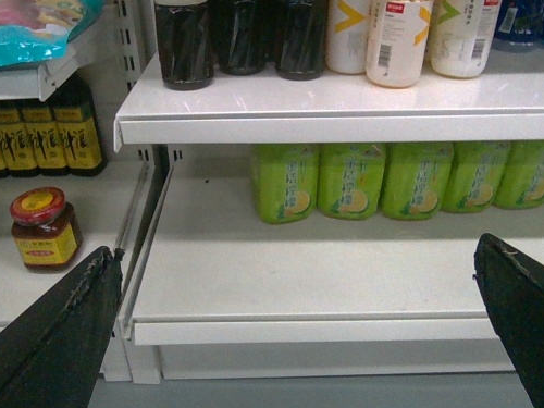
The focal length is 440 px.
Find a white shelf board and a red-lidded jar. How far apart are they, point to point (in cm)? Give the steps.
White shelf board: pixel (287, 112), depth ≈ 48.0 cm
Red-lidded jar: pixel (46, 234), depth ≈ 60.1 cm
Offset in the image plane ≈ 35.7 cm
Depth offset = 60.1 − 48.0 = 12.1 cm
Straight-line distance = √(offset in the image plane² + depth offset²) = √(35.7² + 12.1²) = 37.7 cm
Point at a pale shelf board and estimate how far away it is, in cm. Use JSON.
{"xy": [230, 277], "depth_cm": 63.2}
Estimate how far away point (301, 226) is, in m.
0.714
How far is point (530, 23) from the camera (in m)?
0.637
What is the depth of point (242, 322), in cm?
57.6
